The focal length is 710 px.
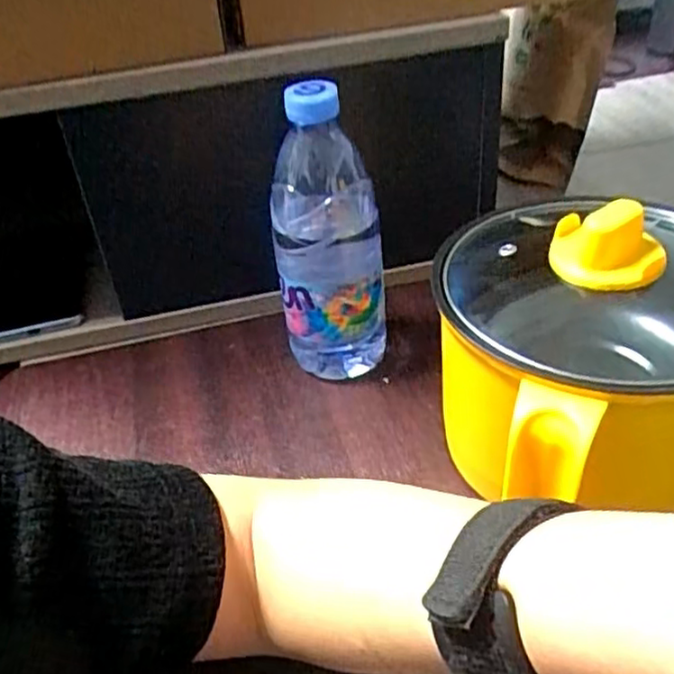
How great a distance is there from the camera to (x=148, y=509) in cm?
28.3

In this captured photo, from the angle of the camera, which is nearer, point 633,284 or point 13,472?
point 13,472

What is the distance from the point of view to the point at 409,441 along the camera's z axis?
0.46m

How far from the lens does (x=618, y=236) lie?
332mm

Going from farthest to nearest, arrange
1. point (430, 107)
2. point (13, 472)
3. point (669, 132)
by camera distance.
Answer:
1. point (669, 132)
2. point (430, 107)
3. point (13, 472)

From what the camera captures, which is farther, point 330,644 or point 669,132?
point 669,132

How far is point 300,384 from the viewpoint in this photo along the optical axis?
51.5 centimetres

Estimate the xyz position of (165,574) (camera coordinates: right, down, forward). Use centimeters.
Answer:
(-6.7, 9.3, 27.6)

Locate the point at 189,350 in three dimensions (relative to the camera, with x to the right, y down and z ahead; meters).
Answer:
(-0.117, 0.011, 0.563)

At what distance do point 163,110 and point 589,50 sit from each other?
336 millimetres

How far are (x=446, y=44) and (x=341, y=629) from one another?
371mm

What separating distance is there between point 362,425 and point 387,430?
1.8 cm

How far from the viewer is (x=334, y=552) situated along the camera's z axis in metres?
0.28

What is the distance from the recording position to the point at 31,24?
1.480 ft

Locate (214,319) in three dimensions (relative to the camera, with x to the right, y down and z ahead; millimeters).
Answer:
(-99, -14, 572)

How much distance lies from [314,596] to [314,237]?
25.0 centimetres

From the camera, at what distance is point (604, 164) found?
762 mm

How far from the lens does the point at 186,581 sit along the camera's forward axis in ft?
0.91

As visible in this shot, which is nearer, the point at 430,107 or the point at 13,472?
the point at 13,472

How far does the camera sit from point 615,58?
2.926 ft

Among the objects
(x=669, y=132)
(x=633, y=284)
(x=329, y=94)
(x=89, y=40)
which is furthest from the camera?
(x=669, y=132)

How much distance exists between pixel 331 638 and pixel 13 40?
1.363 ft

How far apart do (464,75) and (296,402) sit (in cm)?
25.8
